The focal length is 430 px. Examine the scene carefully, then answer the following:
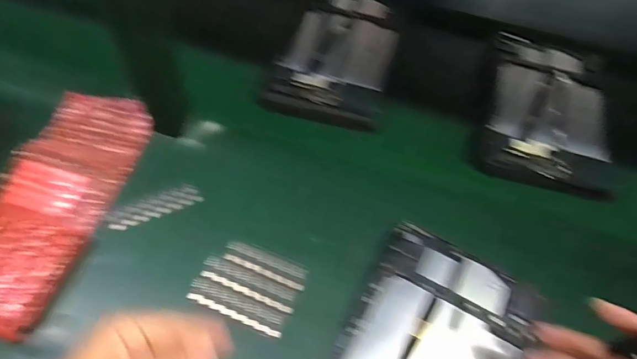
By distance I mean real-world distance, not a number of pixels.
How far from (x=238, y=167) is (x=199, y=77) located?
14.8 cm

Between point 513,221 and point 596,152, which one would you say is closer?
point 596,152

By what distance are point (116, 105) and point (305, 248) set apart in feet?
0.988

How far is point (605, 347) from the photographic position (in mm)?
274

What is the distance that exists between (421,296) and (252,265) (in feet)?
0.553

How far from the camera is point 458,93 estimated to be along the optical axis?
562 mm

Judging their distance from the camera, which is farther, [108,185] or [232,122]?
[232,122]

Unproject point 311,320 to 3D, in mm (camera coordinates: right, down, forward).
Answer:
(-9, 177, 535)

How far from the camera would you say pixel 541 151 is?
49.0 centimetres

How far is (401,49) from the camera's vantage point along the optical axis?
0.612 metres

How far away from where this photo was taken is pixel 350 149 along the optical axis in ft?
1.975

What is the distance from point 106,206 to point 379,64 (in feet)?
1.270

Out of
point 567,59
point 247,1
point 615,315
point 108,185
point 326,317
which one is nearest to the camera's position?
point 615,315

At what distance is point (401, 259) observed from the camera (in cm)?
42.6

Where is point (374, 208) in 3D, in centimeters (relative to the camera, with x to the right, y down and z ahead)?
(7.3, 3.8, 55.7)

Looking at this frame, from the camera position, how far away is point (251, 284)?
421 mm

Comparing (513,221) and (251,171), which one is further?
(251,171)

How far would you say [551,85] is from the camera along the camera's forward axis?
0.552 metres

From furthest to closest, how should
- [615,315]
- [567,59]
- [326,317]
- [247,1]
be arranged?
[247,1], [567,59], [326,317], [615,315]

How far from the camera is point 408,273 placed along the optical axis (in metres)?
0.420

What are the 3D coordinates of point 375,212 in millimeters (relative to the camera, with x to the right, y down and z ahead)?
(74, 43, 555)

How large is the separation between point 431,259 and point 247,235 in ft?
0.936

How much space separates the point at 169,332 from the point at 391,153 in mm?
367
